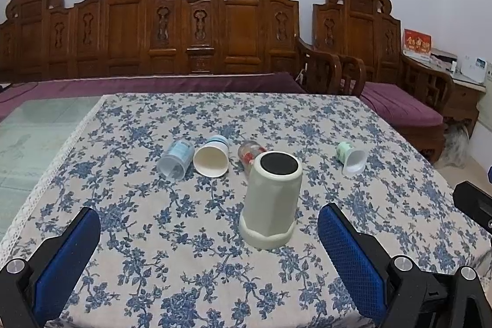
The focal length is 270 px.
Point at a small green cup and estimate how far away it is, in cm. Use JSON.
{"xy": [351, 157], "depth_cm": 53.9}
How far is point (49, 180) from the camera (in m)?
0.513
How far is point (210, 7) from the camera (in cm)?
148.6
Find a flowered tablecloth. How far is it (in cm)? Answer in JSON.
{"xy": [167, 255], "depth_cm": 37.5}
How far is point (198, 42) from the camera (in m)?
1.545
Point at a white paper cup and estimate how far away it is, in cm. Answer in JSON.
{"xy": [211, 160], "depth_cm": 54.0}
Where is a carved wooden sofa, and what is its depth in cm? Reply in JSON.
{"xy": [167, 39], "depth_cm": 153.7}
